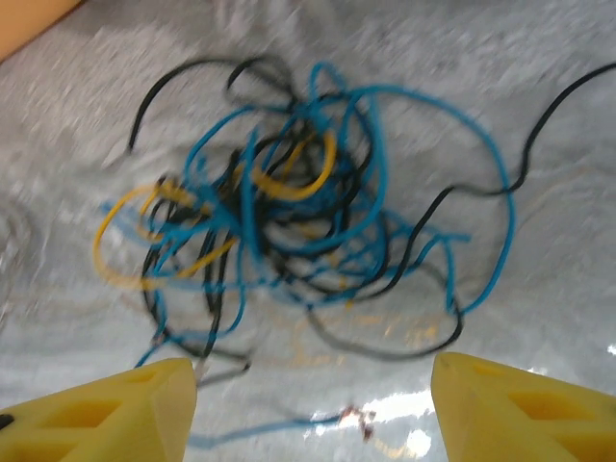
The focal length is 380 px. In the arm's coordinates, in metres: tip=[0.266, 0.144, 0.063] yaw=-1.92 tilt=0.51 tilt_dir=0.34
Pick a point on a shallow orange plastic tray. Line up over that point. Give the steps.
Shallow orange plastic tray: pixel (24, 18)
Where the gripper would land: (356, 319)
Gap right in the picture: about -0.124 m
Gap up in the picture: about 0.119 m
Picture right, in the arm's axes = (cos(yaw), sin(yaw)) = (cos(-1.92), sin(-1.92)) = (-0.342, -0.940)
Picture up, in the arm's axes = (-sin(yaw), cos(yaw)) = (0.940, -0.342)
Move = gap right * picture right + gap up * picture up = -0.124 * (-0.342, -0.940) + 0.119 * (0.940, -0.342) = (0.154, 0.076) m
Goal = tip + move = (0.266, 0.144) + (0.154, 0.076) = (0.420, 0.220) m
Distance to move = sqrt(0.154^2 + 0.076^2) = 0.172 m
Lined up before moving (within 0.02 m)? 0.172 >= 0.02, so no
